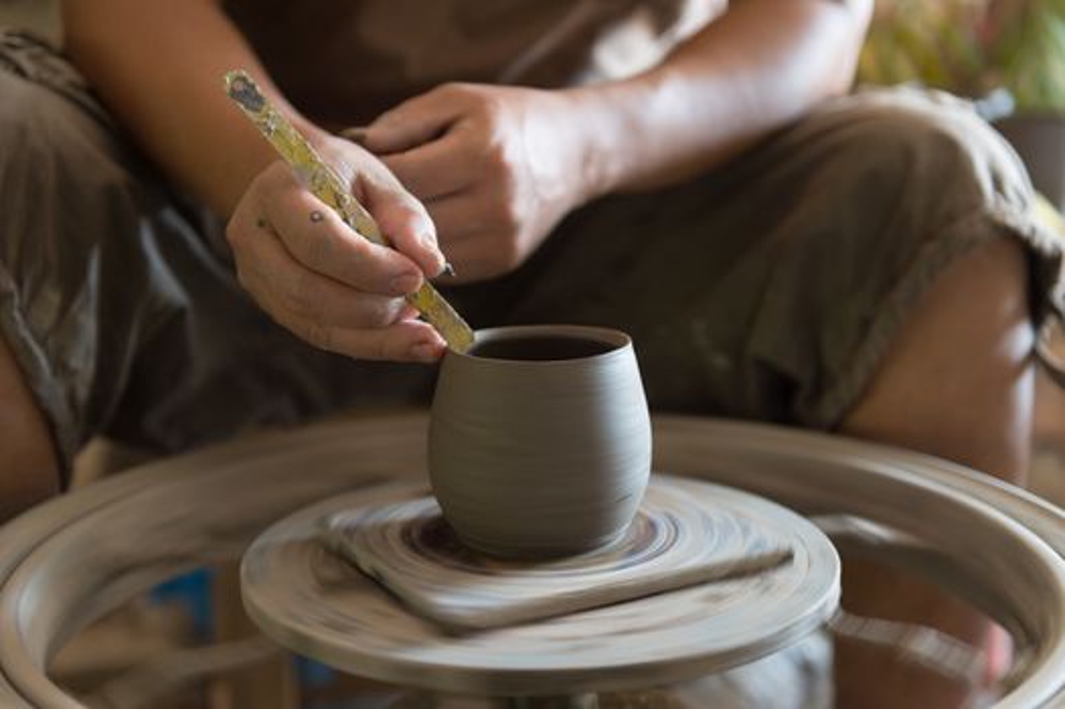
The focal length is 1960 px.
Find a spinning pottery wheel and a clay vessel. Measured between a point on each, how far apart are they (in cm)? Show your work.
Spinning pottery wheel: at (541, 647), depth ≈ 79.4 cm
Clay vessel: at (539, 440), depth ≈ 83.5 cm
Gap in the image plane ≈ 8.2 cm
Depth gap = 83.5 - 79.4 = 4.1 cm
Distance = √(gap in the image plane² + depth gap²) = √(8.2² + 4.1²) = 9.2 cm
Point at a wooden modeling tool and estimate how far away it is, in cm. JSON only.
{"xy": [337, 197], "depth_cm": 83.0}
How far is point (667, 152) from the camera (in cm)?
108.6
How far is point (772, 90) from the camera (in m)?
1.129
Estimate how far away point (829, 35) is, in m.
1.169
